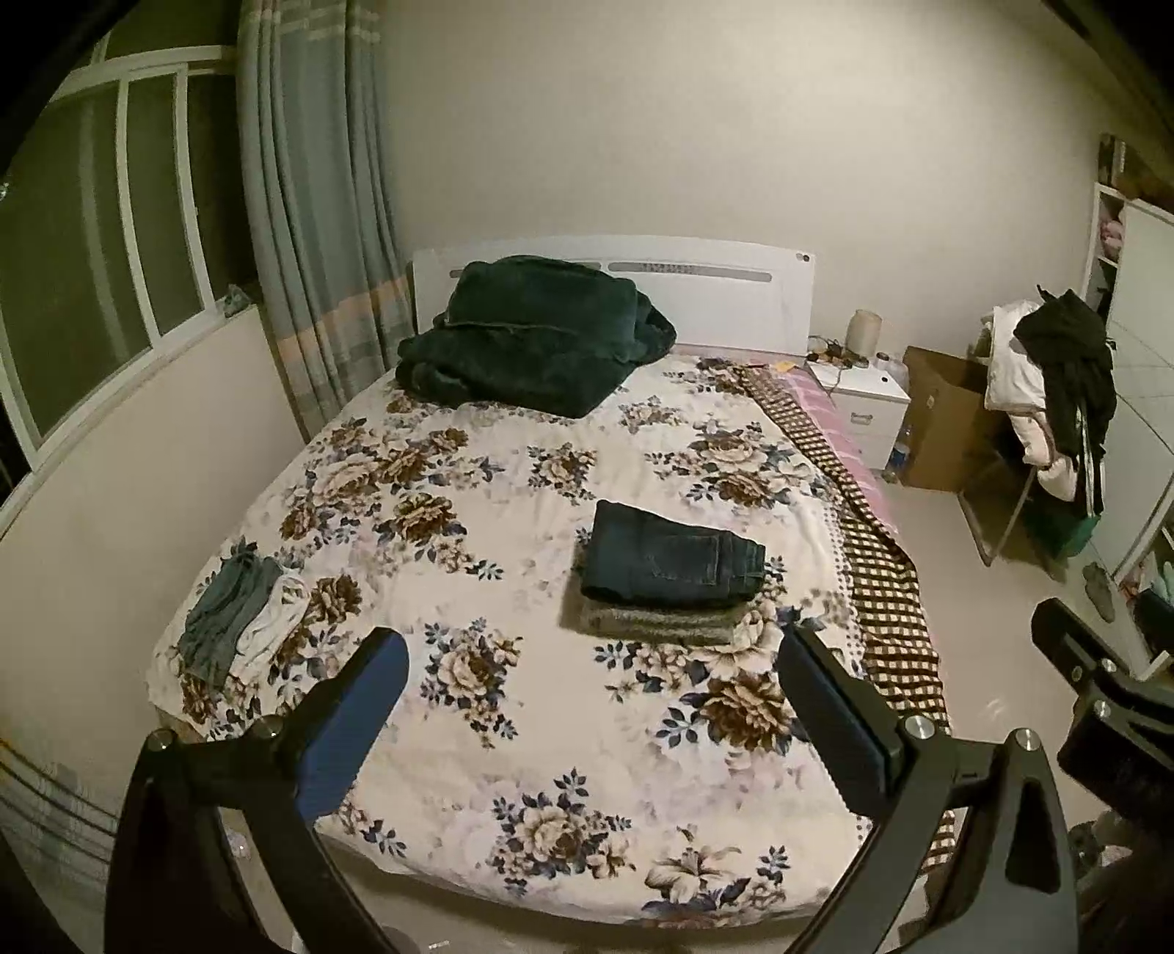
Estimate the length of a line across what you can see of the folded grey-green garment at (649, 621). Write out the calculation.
Physical size ≈ 27.7 cm
Opposite edges: (580, 620), (736, 624)
Size in pixels = √((736 − 580)² + (624 − 620)²) = 156 px
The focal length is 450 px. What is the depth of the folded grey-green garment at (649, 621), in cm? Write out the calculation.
Distance = focal length × physical size / size in pixels = 450 × 27.7 / 156 = 79.9 cm
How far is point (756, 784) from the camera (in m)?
0.554
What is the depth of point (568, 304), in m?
1.461
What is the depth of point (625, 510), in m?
0.839
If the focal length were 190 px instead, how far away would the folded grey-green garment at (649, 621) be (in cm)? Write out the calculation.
Distance = focal length × physical size / size in pixels = 190 × 27.7 / 156 = 33.7 cm
